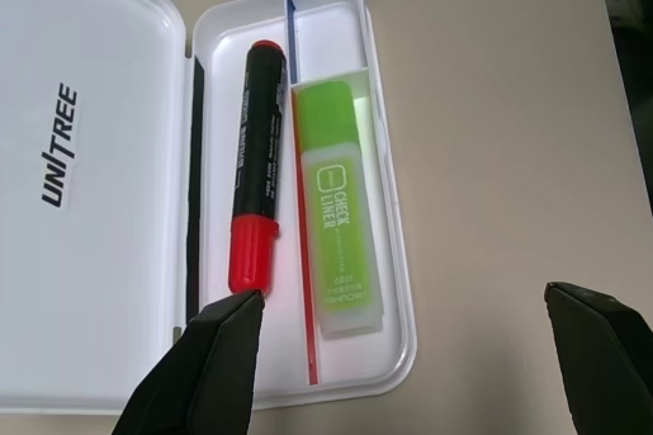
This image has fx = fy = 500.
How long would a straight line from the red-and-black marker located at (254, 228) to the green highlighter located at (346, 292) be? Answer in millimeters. 49mm
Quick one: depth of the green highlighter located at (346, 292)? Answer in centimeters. 18.5cm
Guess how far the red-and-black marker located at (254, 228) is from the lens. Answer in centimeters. 20.2cm
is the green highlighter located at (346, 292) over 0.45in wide yes
